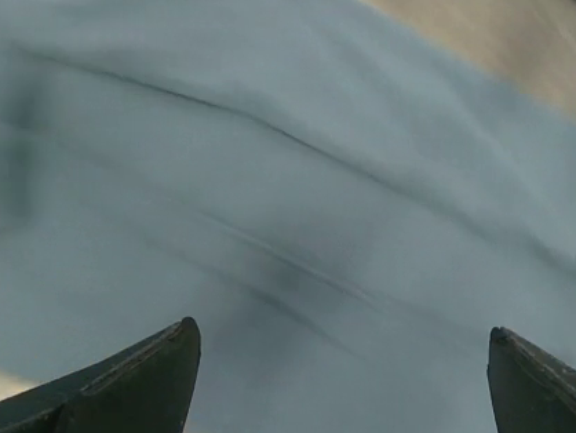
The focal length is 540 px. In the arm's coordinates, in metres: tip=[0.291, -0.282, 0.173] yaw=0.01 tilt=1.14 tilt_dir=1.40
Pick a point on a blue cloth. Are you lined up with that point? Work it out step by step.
Blue cloth: at (179, 128)
Where the gripper would land if lowered straight down: (246, 364)
Gap right in the picture ≈ -0.046 m
Gap up in the picture ≈ 0.125 m
Picture right, in the arm's axes = (cos(yaw), sin(yaw)) = (cos(0.01), sin(0.01)) = (1.000, 0.010)
Picture up, in the arm's axes = (-sin(yaw), cos(yaw)) = (-0.010, 1.000)
Move = gap right × picture right + gap up × picture up = -0.046 × (1.000, 0.010) + 0.125 × (-0.010, 1.000) = (-0.047, 0.125) m
New position = tip + move = (0.291, -0.282) + (-0.047, 0.125) = (0.244, -0.157) m
Distance to move = √((-0.047)² + 0.125²) = 0.134 m
Lined up (within 0.02 m)? 0.134 ≥ 0.02, so no
